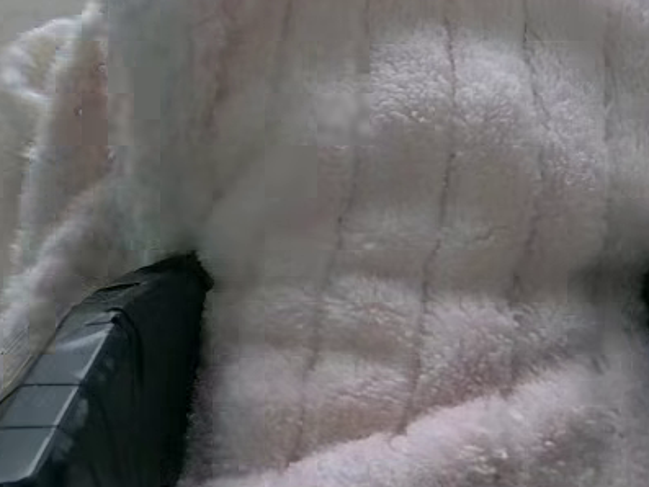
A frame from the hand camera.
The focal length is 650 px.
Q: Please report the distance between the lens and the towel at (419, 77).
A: 8.7cm
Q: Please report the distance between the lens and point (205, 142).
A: 9.2cm
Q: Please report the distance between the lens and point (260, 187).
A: 8.9cm
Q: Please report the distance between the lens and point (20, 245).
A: 9.7cm
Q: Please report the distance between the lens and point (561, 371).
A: 8.2cm
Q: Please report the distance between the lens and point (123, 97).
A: 8.8cm
